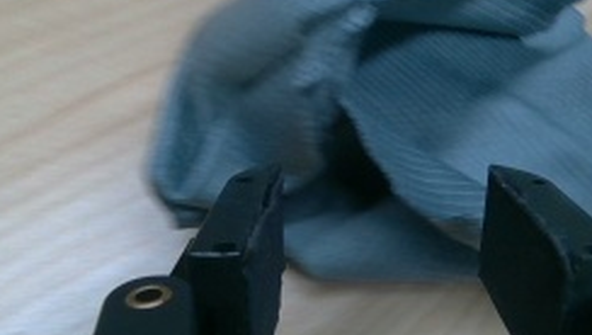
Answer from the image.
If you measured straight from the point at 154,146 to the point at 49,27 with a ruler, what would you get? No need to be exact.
Estimated: 63 mm.
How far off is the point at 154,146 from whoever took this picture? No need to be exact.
Looks like 154 mm.
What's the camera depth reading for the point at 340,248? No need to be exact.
The depth is 139 mm.
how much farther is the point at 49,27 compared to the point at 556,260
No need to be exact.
My estimate is 110 mm.
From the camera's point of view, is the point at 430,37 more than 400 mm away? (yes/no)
No.
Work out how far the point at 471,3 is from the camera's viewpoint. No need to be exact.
Depth: 173 mm.
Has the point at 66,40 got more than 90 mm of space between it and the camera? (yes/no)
Yes.
